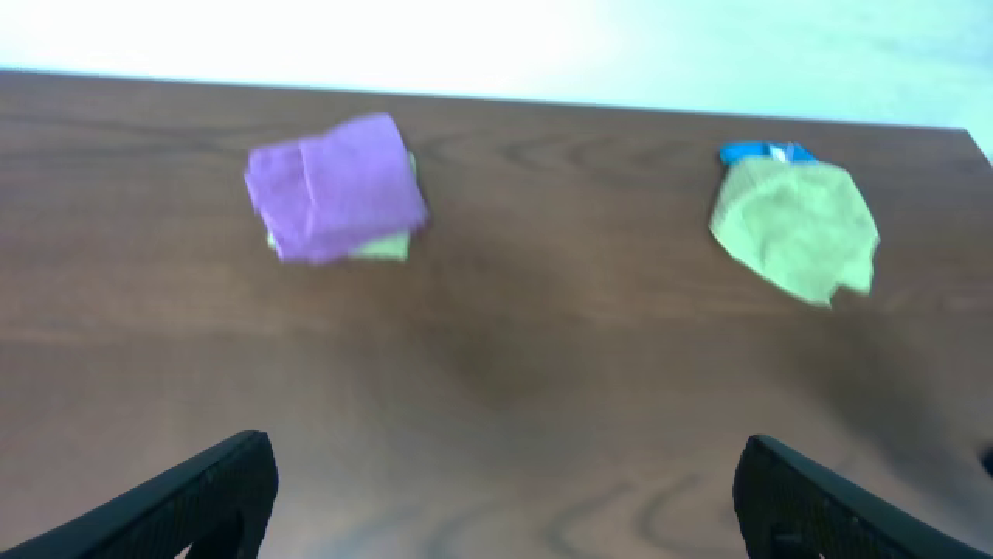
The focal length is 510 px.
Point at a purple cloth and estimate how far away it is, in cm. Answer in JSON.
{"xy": [332, 184], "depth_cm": 49.9}
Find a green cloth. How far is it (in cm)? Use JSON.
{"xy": [792, 222], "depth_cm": 67.5}
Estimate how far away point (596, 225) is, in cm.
66.0
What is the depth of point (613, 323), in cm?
59.6
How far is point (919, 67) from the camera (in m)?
0.81
